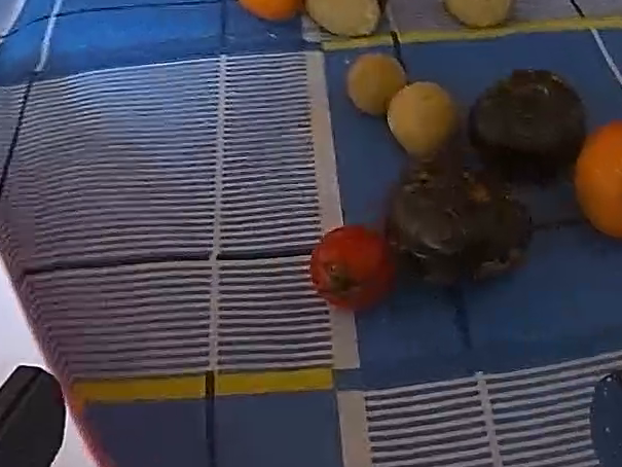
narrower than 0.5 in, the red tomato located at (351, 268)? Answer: No.
